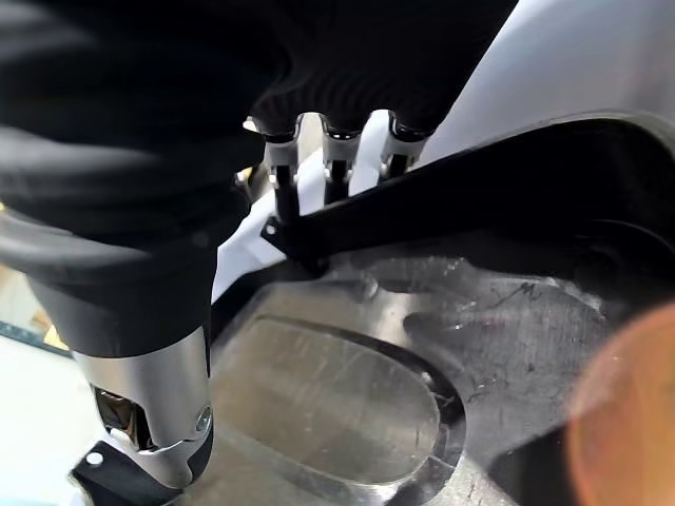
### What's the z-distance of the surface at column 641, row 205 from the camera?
0.087 meters

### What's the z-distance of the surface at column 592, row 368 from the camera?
0.094 meters

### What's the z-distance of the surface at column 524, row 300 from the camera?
0.116 meters

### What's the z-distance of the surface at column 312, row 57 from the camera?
0.065 meters

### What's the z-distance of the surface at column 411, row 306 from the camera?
0.141 meters

